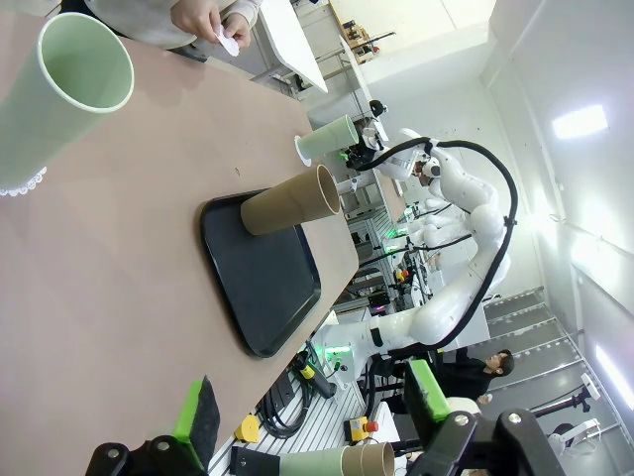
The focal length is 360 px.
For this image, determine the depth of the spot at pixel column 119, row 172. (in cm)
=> 38.4 cm
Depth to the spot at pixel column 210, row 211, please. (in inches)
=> 21.1 in
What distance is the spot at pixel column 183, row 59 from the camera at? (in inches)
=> 22.4 in
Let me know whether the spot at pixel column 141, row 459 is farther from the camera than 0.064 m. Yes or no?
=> yes
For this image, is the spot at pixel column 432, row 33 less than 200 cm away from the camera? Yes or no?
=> no
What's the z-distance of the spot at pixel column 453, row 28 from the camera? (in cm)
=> 363.8 cm
